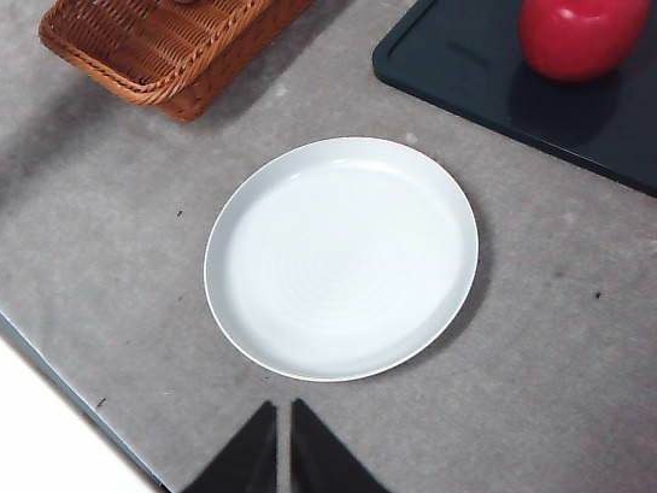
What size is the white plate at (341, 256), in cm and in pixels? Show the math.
True size ≈ 18.5 cm
Edge pixels: (205, 259), (476, 259)
Apparent size = 476 − 205 = 271 px
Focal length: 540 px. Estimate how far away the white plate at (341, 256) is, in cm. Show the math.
Depth = focal length × true size / apparent size = 540 × 18.5 / 271 = 36.9 cm
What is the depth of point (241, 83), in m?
0.48
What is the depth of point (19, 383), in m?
0.41
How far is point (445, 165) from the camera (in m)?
0.39
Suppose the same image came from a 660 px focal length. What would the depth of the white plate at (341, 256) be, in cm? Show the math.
Depth = focal length × true size / apparent size = 660 × 18.5 / 271 = 45.1 cm
